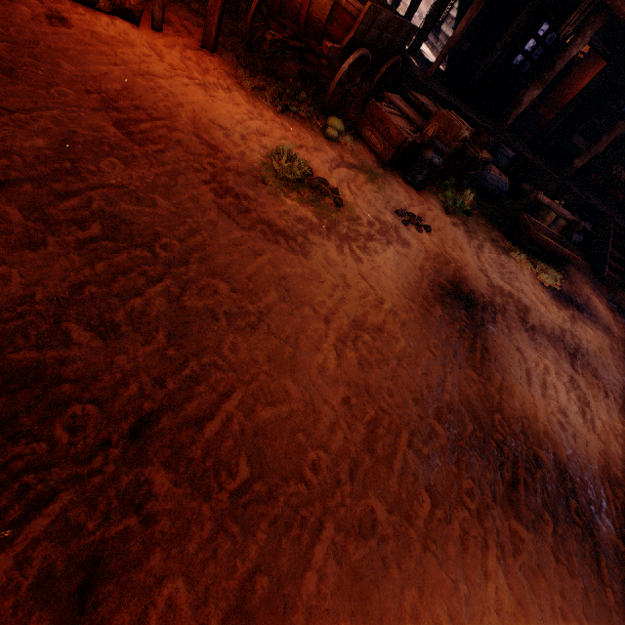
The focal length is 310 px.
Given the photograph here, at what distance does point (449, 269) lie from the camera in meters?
4.61

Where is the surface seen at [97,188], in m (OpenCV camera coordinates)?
(-1.73, -0.99, 2.51)

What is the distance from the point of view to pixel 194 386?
2010 mm

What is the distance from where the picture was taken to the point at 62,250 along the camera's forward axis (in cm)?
210

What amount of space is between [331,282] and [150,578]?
2.50 m

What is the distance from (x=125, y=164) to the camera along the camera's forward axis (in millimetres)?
2809

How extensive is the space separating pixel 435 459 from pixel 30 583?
252cm

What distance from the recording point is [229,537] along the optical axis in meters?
1.65

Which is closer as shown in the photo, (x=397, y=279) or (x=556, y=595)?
(x=556, y=595)

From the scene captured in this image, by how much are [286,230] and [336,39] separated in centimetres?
375

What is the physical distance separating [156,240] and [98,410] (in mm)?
1368

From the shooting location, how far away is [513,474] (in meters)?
2.89

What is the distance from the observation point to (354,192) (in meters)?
4.59

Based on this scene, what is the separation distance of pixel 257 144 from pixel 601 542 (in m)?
5.64

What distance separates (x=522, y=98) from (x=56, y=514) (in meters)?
9.98

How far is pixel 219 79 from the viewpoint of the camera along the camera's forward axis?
4.57 meters

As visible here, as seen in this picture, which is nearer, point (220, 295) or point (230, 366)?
point (230, 366)

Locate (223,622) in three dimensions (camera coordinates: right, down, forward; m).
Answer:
(-0.42, 1.45, 1.46)

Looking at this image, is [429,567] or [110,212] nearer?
[429,567]

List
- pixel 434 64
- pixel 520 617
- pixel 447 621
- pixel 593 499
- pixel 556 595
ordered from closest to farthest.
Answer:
pixel 447 621 → pixel 520 617 → pixel 556 595 → pixel 593 499 → pixel 434 64

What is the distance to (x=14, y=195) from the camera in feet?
7.10

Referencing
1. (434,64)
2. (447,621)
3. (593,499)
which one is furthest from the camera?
(434,64)

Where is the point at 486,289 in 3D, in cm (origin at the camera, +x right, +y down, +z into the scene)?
(269, -35, 482)
